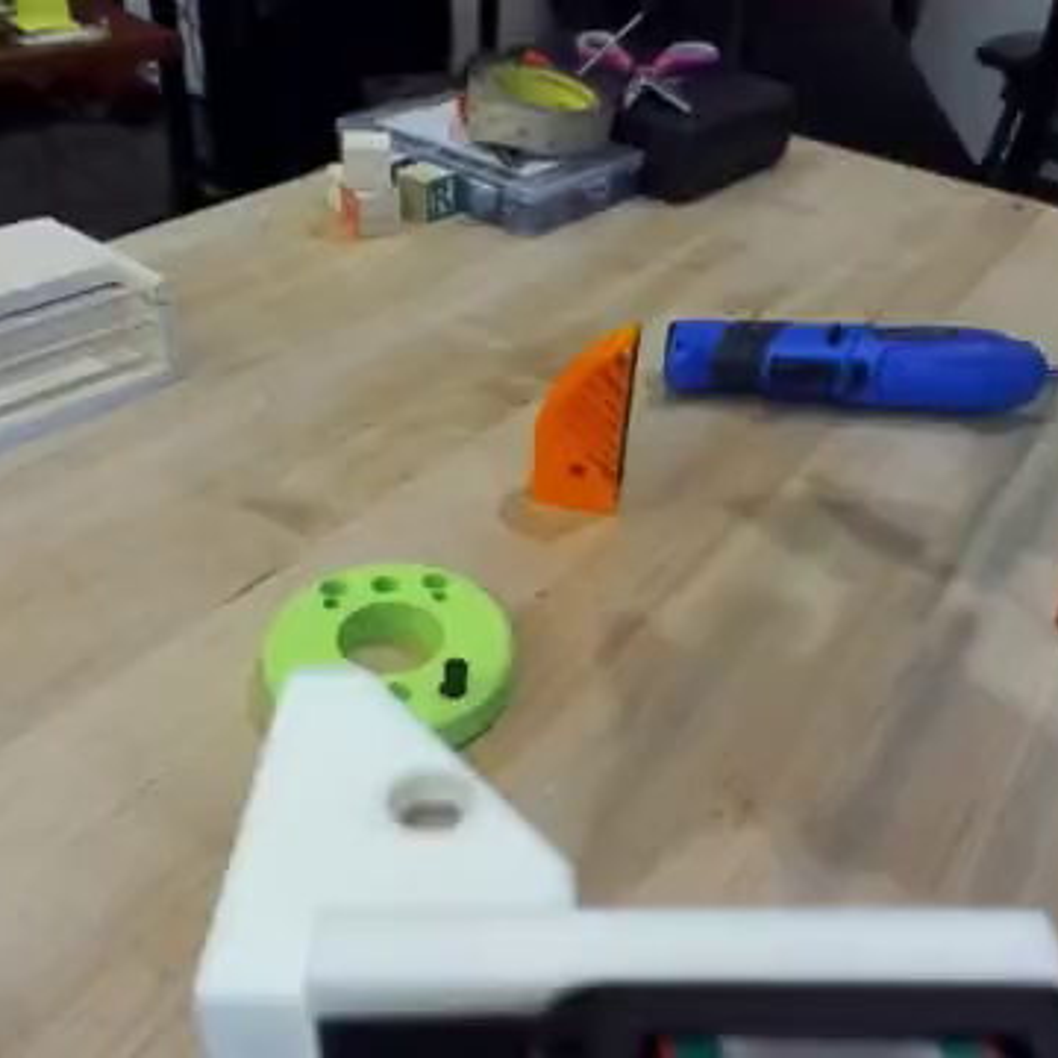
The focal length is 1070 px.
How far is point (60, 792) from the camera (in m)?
0.341
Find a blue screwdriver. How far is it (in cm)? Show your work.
Location: (853, 365)
Edges: (869, 407), (872, 325)
Size in the image = √((872 - 869)² + (407 - 325)²) = 82 px
Actual size ≈ 4.2 cm
Distance = focal length × actual size / size in the image = 1070 × 4.2 / 82 = 54.8 cm
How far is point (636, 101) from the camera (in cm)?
78.9
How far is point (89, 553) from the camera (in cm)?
43.4
